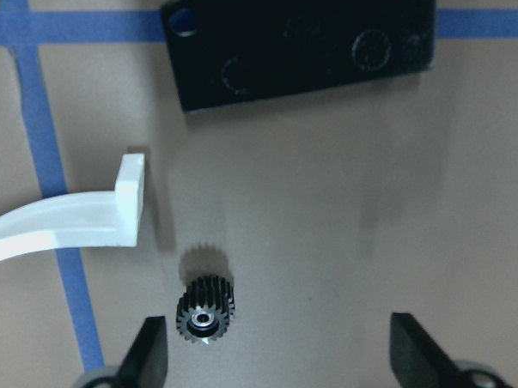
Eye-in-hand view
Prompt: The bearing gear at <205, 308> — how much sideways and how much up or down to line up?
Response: Slide 29 mm left and 5 mm up.

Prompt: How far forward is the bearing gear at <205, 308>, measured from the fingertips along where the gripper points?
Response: Close to 6 mm.

